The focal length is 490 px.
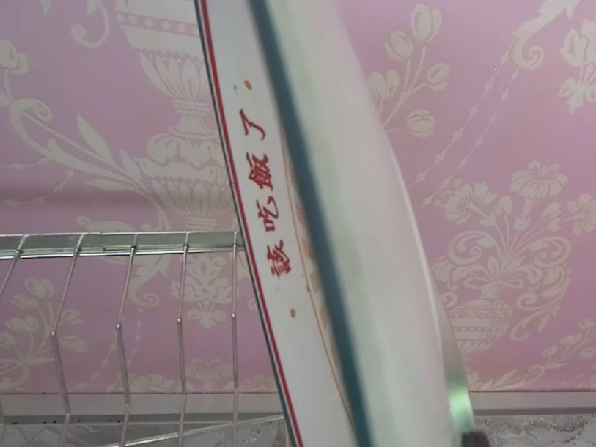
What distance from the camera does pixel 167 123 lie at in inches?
15.40

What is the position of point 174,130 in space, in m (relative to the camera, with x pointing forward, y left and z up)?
(0.394, 0.083, 0.065)

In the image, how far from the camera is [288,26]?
0.064 meters

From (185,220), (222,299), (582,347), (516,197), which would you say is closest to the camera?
(516,197)

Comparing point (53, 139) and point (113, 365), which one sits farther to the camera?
point (113, 365)

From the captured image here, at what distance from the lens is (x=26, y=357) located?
576 millimetres

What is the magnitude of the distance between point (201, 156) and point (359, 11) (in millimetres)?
162

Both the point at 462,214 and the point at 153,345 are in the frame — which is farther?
the point at 153,345

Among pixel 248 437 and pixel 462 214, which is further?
pixel 248 437

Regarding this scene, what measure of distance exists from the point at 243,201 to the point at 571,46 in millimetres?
262

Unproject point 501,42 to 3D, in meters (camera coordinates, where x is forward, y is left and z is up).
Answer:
(0.319, -0.143, 0.120)

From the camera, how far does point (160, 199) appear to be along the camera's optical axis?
43.8 centimetres

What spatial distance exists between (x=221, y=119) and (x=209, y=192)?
0.226 metres

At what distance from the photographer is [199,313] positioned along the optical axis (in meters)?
0.524

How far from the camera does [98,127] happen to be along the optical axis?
399mm

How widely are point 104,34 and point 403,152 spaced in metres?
0.213

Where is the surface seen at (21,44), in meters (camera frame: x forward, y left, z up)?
(0.364, 0.164, 0.107)

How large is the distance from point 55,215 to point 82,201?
2.6cm

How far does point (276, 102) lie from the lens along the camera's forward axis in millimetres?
66

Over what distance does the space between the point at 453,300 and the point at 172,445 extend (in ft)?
1.010

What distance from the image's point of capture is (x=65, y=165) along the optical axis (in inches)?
16.67

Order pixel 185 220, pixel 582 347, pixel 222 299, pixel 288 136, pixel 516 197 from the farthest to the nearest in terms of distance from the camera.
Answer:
1. pixel 582 347
2. pixel 222 299
3. pixel 185 220
4. pixel 516 197
5. pixel 288 136

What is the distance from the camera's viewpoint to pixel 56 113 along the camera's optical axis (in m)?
0.395
